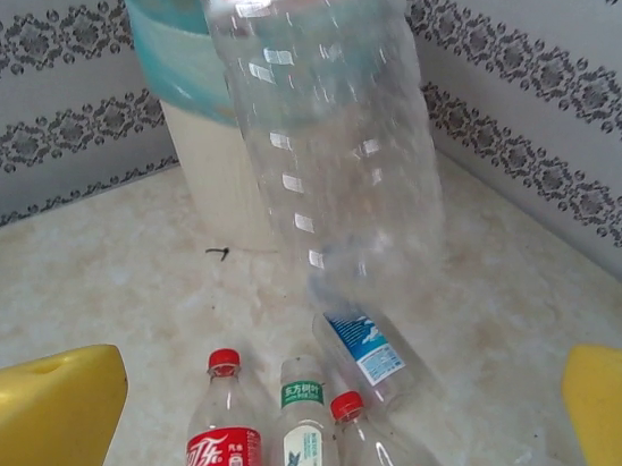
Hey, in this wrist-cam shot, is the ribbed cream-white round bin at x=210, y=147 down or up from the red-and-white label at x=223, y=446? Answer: up
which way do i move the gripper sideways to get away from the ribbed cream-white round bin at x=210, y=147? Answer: right
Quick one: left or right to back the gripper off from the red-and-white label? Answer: right
